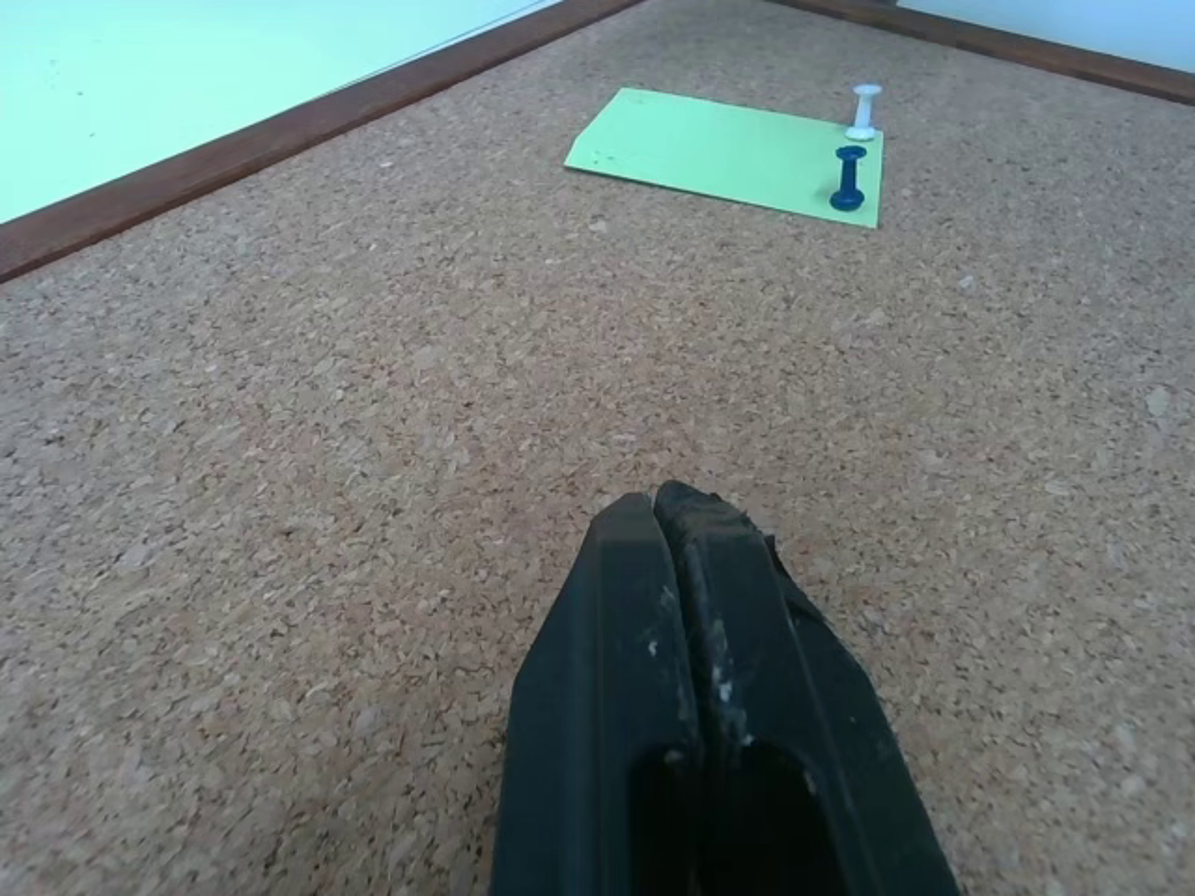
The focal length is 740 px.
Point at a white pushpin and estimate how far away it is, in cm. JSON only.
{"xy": [861, 131], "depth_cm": 18.6}
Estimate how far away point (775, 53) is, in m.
0.223
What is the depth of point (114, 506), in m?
0.107
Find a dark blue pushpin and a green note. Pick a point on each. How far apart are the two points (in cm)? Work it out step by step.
Dark blue pushpin: at (848, 196), depth ≈ 16.3 cm
Green note: at (740, 154), depth ≈ 17.9 cm
Difference across the image ≈ 2.6 cm
Depth difference = 17.9 - 16.3 = 1.6 cm
Straight-line distance = √(difference across the image² + depth difference²) = √(2.6² + 1.6²) = 3.1 cm
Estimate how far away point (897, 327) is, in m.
0.136
